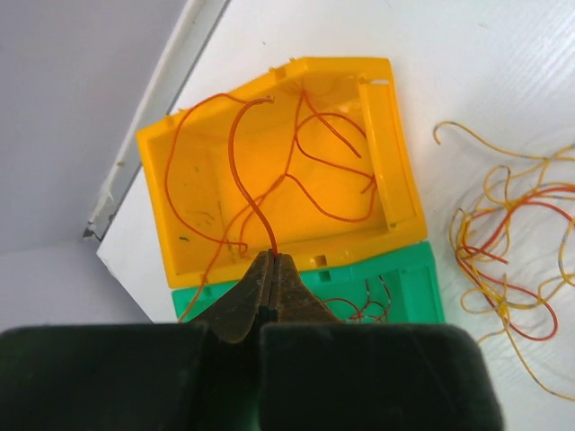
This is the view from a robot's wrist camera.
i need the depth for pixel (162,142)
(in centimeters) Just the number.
26
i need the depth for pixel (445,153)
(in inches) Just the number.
10
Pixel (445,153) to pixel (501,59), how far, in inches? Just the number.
3
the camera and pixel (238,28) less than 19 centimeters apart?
no
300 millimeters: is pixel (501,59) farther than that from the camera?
no
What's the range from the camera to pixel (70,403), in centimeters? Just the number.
3
